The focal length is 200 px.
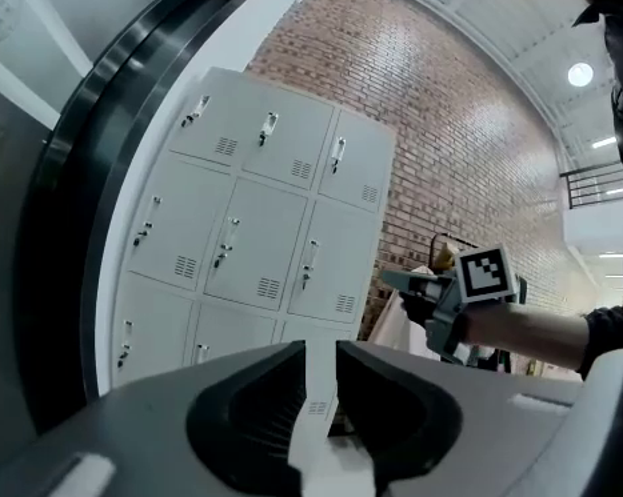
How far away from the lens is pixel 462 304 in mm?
206

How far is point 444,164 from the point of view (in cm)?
138.0

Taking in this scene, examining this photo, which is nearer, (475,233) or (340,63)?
(340,63)

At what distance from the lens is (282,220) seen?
696 millimetres

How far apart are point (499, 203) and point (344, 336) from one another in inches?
83.13

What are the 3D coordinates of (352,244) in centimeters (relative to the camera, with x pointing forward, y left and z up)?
(75.3, -15.7, 1.5)

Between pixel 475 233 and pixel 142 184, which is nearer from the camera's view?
pixel 142 184

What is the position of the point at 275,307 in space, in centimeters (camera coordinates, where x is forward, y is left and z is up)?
(67.9, 12.5, -20.3)

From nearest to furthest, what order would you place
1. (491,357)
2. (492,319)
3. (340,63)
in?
(492,319) < (491,357) < (340,63)

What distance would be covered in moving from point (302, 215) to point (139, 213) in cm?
57.7

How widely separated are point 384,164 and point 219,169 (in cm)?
66.0

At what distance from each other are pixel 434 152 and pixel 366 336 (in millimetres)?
1488

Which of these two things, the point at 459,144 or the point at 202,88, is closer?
the point at 202,88

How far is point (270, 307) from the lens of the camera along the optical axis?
26.58 inches

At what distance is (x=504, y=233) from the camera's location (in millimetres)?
1549

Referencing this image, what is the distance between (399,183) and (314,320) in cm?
108.7

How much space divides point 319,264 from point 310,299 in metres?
0.129

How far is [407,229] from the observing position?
1275 millimetres

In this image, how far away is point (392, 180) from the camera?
4.140 feet

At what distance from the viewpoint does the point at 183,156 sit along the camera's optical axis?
62.0cm

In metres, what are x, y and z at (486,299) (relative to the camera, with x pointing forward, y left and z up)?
(0.189, -0.208, -0.062)

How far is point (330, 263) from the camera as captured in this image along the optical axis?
0.730 m

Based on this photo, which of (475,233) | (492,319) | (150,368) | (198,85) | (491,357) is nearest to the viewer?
(492,319)
